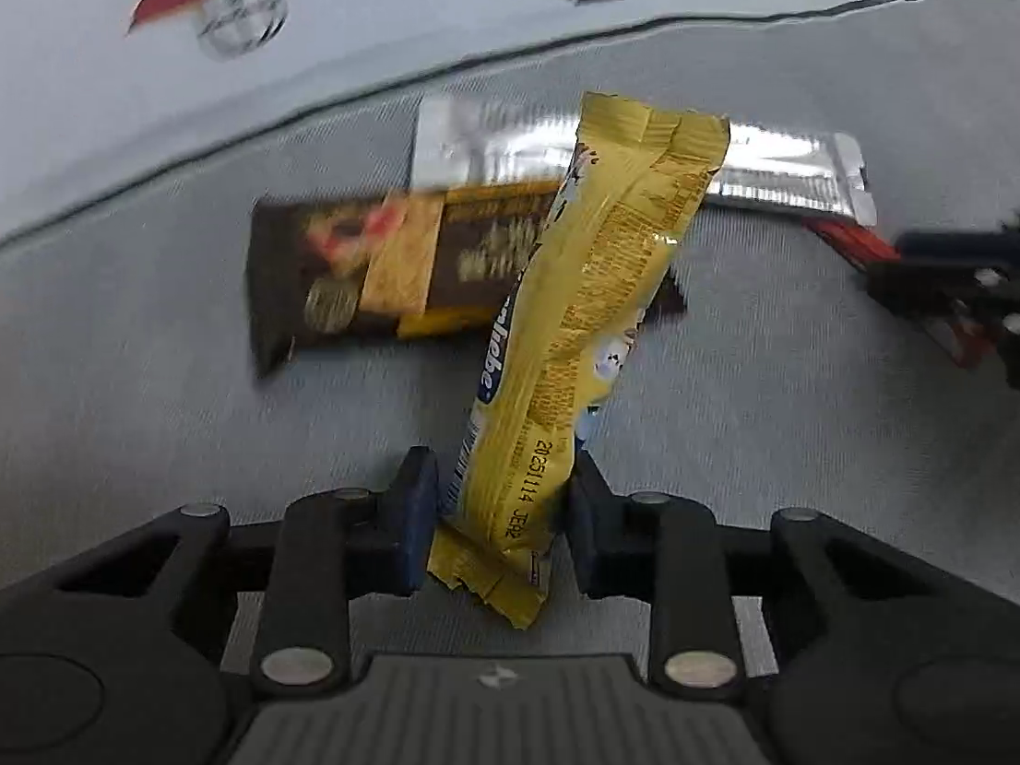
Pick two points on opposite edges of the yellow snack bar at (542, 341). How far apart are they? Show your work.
True span ≈ 2.6 cm
Opposite edges: (494, 323), (619, 372)
Span in pixels = sqrt((619 - 494)^2 + (372 - 323)^2) = 134 px
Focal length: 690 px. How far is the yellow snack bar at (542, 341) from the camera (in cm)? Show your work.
Depth = focal length * true span / span in pixels = 690 * 2.6 / 134 = 13.4 cm
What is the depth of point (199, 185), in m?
0.197
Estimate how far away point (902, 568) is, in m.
0.074
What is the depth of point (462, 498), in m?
0.134
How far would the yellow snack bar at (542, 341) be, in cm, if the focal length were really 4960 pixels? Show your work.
Depth = focal length * true span / span in pixels = 4960 * 2.6 / 134 = 96.2 cm
